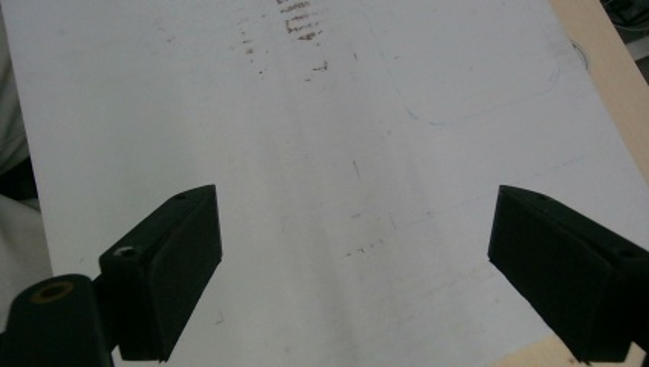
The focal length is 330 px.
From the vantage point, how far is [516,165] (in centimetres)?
29.9

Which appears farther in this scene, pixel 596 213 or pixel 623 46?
pixel 623 46

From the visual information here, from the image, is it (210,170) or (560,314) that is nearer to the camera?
(560,314)

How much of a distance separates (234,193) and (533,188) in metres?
0.259

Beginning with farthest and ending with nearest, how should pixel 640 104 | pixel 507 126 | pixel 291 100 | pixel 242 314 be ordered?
pixel 640 104
pixel 507 126
pixel 291 100
pixel 242 314

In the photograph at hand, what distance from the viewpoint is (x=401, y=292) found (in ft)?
0.855

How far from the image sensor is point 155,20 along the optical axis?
28.8 cm

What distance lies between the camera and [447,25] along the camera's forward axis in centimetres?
32.4

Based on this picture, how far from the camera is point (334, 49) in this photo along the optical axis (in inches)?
11.92

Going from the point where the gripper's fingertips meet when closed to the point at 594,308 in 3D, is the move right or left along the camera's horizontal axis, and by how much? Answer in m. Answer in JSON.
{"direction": "right", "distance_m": 0.044}

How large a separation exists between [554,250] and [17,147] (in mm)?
598

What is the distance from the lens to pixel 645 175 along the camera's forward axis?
1.090ft

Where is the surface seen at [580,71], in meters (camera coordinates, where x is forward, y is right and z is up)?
(0.331, 0.258, 0.112)

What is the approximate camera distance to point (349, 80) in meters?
0.298

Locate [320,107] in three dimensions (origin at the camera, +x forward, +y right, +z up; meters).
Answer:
(0.288, -0.003, 0.065)

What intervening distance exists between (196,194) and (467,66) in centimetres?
30.6

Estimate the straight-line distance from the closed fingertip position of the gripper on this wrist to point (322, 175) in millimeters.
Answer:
163

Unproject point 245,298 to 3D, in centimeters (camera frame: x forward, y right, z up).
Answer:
(24.6, -5.8, -8.6)

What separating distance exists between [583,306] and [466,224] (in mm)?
223

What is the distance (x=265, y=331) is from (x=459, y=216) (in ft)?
0.594

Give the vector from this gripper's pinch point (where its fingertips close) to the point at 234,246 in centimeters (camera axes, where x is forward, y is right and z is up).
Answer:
(14.1, -7.7, -4.2)

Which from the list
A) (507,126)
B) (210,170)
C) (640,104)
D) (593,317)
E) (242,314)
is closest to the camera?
(593,317)

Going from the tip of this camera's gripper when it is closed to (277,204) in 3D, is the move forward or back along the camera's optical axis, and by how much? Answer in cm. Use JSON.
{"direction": "forward", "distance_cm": 15.3}

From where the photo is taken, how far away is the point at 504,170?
29.6cm

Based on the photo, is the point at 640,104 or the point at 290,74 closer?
the point at 290,74

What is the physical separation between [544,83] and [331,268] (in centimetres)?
27.4

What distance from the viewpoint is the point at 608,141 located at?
31.6 centimetres
